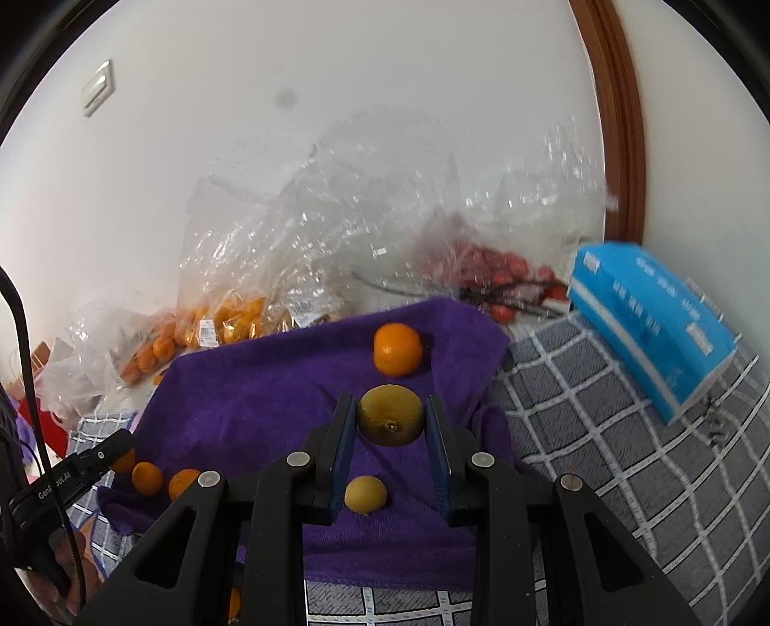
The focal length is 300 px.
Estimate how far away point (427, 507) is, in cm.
14.9
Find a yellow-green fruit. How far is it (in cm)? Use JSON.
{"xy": [391, 416], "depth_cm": 10.8}
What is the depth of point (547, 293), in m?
0.27
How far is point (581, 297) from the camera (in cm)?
22.1
